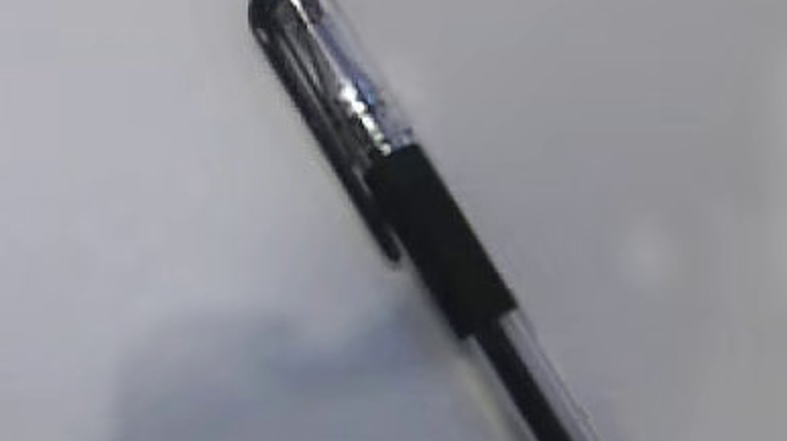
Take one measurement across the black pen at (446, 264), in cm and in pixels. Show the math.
True size ≈ 1.0 cm
Endpoints: (421, 280), (480, 244)
Apparent size = sqrt((480 - 421)^2 + (280 - 244)^2) = 69 px
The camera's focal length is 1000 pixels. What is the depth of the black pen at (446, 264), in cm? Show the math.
Depth = focal length * true size / apparent size = 1000 * 1.0 / 69 = 14.5 cm
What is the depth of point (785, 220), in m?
0.16
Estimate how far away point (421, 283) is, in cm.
15.5
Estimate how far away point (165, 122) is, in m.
0.16
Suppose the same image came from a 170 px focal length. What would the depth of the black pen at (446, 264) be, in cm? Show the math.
Depth = focal length * true size / apparent size = 170 * 1.0 / 69 = 2.5 cm
